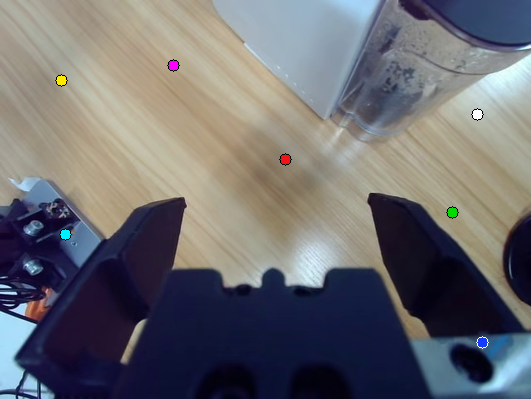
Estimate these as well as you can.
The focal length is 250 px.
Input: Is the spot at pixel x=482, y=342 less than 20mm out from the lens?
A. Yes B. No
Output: B
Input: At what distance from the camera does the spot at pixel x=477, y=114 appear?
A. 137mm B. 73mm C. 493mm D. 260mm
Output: D
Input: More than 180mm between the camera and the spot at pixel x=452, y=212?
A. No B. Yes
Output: B
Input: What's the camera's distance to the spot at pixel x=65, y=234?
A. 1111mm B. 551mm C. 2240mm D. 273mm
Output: D
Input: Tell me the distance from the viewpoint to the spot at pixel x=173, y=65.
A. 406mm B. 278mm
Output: B
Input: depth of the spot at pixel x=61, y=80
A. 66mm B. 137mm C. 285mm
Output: C
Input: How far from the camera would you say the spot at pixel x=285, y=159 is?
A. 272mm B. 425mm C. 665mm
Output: A
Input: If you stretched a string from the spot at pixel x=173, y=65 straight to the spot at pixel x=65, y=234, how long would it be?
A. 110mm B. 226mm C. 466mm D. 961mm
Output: B
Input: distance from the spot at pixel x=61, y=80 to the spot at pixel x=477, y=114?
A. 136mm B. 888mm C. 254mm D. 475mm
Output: D
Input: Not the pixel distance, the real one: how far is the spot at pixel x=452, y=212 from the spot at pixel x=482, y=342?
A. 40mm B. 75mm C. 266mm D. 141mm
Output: C
